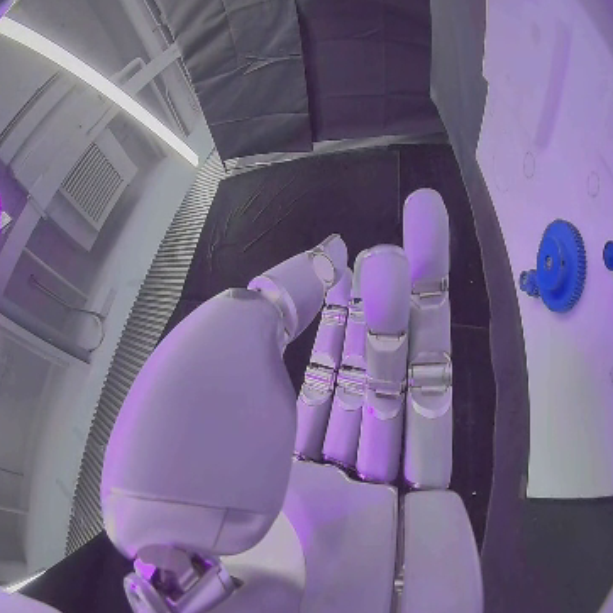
The spot at pixel column 195, row 117 lies at roughly 2083 millimetres from the camera.
The spot at pixel column 251, row 146 sits 1196 millimetres from the camera.
The depth offset of the spot at pixel column 251, row 154 relative to the spot at pixel column 270, row 241 is 279 millimetres.
The camera's distance to the spot at pixel column 268, row 249 comes out to 939 millimetres.
The depth of the spot at pixel column 77, row 232 minus the depth of the spot at pixel column 395, row 207 comes out to 210 millimetres.
